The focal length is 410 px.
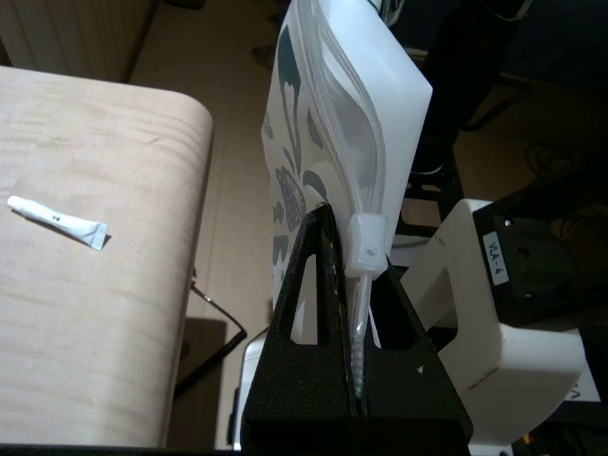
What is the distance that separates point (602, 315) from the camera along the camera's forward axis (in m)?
0.242

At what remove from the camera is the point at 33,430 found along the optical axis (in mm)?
222

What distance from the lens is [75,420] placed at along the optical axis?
22.9 cm

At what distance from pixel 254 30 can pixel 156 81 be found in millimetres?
552

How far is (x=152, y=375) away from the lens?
0.262 meters

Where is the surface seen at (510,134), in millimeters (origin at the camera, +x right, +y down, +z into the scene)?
(859, -387, 1738)

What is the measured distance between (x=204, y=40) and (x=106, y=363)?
167.6cm

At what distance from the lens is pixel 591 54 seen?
50.82 inches

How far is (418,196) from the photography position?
2.112 ft

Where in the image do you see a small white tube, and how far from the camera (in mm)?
[57,221], 284 mm

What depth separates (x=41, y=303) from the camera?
0.858ft

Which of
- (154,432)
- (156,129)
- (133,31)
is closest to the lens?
(154,432)

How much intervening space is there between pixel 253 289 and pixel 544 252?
890 millimetres

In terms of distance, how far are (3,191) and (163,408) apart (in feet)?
0.652

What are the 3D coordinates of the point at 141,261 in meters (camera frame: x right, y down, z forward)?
(-0.116, 0.024, 0.295)

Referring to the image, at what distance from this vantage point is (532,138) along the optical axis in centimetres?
174.7

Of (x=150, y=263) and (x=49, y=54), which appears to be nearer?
(x=150, y=263)

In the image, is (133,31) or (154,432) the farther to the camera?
(133,31)

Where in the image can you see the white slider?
(364, 244)
